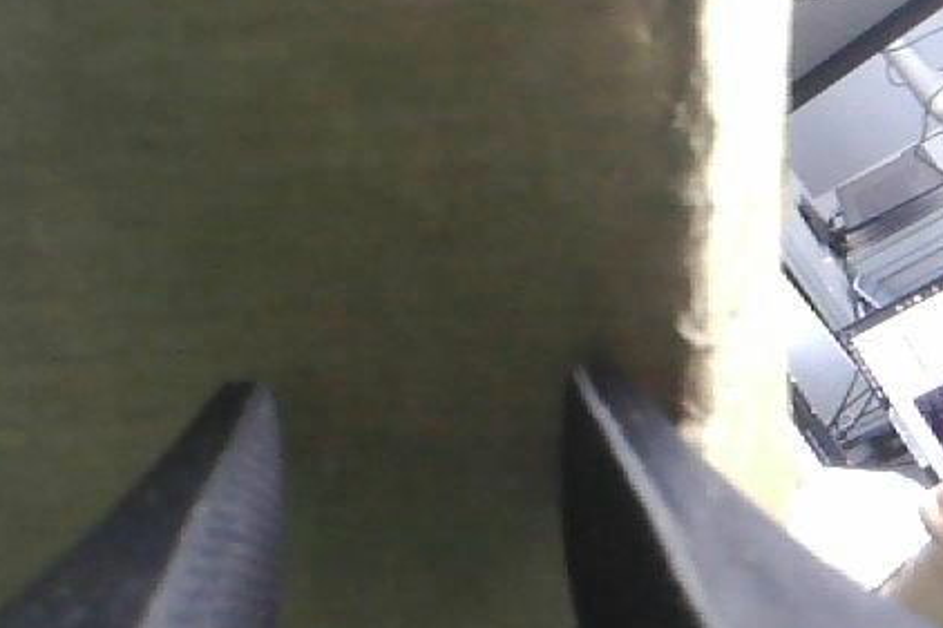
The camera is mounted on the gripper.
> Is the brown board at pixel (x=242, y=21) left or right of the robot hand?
left
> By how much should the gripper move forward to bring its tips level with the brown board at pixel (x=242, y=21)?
0.8 cm
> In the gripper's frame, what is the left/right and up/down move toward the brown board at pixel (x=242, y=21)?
1.8 cm to the left, 4.6 cm up
